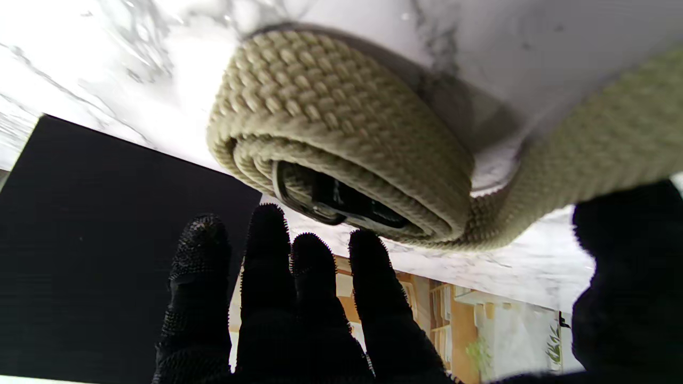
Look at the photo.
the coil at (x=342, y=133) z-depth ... 7 cm
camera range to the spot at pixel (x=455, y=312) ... 96 cm
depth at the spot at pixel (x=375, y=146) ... 7 cm
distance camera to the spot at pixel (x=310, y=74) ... 7 cm
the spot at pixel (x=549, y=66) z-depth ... 7 cm
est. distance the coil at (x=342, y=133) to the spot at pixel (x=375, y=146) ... 1 cm
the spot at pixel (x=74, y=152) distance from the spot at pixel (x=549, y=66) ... 24 cm
